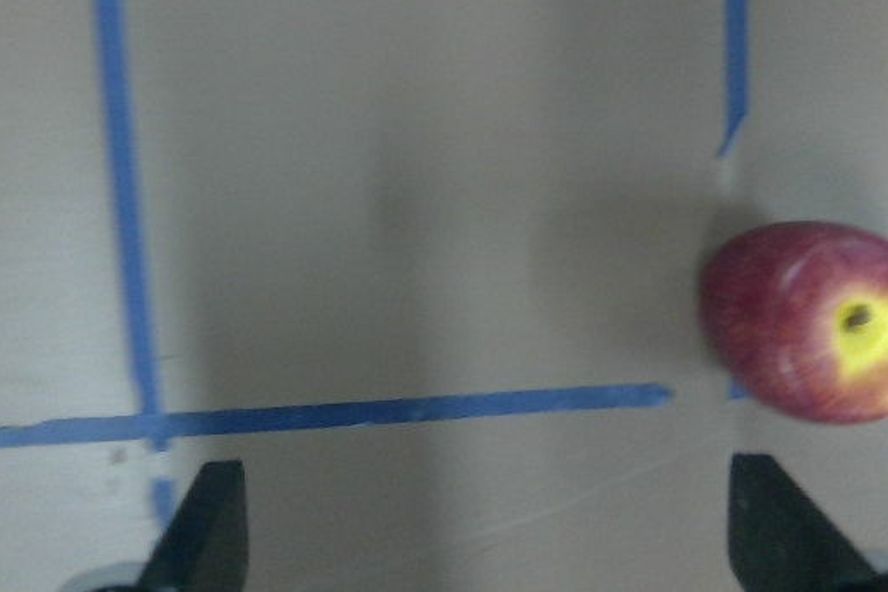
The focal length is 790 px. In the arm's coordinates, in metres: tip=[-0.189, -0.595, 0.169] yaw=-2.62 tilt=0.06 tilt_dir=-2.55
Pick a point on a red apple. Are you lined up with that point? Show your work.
Red apple: pixel (820, 315)
Going straight down, the gripper lands at: (426, 287)
Error right in the picture ≈ 0.143 m
Error up in the picture ≈ -0.005 m
Picture right, in the arm's axes = (cos(yaw), sin(yaw)) = (cos(-2.62), sin(-2.62)) = (-0.867, -0.498)
Picture up, in the arm's axes = (-sin(yaw), cos(yaw)) = (0.498, -0.867)
Move = error right · picture right + error up · picture up = 0.143 · (-0.867, -0.498) + (-0.005) · (0.498, -0.867) = (-0.126, -0.067) m
Goal = tip + move = (-0.189, -0.595) + (-0.126, -0.067) = (-0.315, -0.662) m
Distance to move = √((-0.126)² + (-0.067)²) = 0.143 m
Lined up (within 0.02 m)? 0.143 ≥ 0.02, so no
